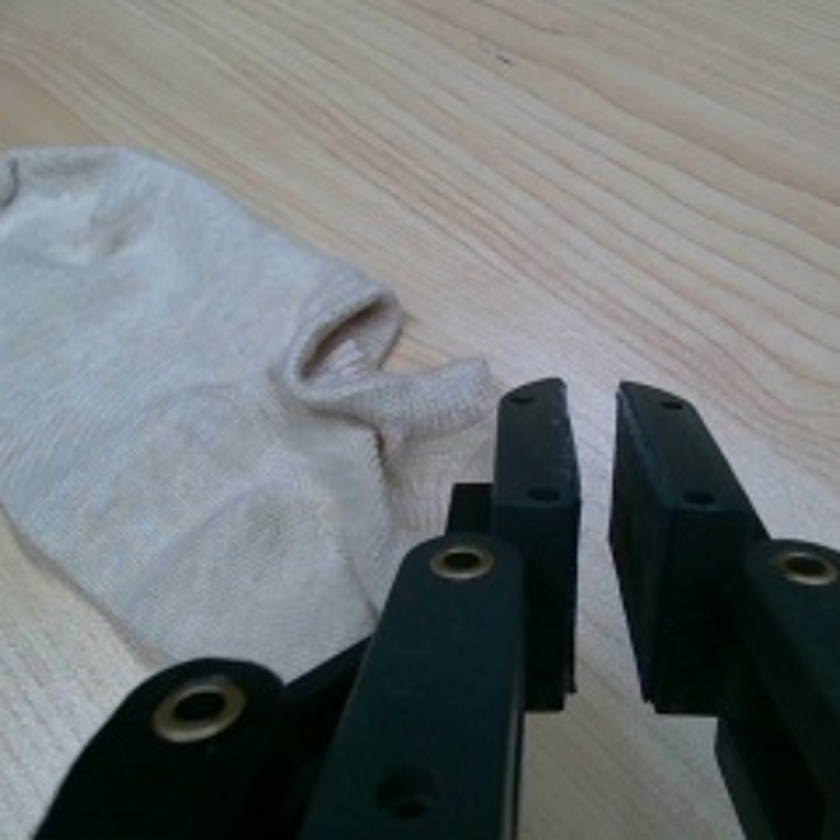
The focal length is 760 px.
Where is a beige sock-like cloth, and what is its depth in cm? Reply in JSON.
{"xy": [138, 348], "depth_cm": 16.4}
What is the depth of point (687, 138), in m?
0.199
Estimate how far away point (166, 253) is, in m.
0.181
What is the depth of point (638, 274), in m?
0.172
